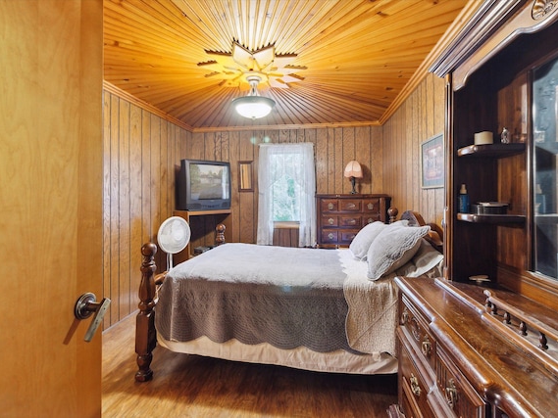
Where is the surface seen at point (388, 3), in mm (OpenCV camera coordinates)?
(630, -1187, 1617)

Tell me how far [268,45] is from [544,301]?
7.13 ft

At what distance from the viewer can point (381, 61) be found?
231cm

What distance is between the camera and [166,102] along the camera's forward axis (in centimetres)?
333

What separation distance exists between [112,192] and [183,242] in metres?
0.90

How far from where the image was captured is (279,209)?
4.54 m

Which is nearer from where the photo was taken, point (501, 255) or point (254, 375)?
point (501, 255)

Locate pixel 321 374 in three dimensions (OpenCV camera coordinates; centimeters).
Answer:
(32, 126, 212)

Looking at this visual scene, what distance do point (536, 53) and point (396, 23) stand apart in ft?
3.15

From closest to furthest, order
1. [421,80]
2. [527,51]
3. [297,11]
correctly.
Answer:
[527,51] → [297,11] → [421,80]

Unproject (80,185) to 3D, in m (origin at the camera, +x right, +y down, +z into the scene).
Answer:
(-0.56, -0.07, 0.77)

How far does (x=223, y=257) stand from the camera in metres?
2.47

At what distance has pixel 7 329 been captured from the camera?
0.58 meters

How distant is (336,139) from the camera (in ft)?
14.2

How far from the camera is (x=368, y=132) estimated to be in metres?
4.25

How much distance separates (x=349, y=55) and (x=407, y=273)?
5.57 ft

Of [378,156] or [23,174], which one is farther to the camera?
[378,156]

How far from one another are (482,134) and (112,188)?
3.11 meters

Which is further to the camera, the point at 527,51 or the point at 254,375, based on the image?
the point at 254,375

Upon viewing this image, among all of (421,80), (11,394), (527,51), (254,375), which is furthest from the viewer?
(421,80)

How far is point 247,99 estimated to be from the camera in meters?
2.51

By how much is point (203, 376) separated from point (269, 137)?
344cm

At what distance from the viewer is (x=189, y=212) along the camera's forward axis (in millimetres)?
3809
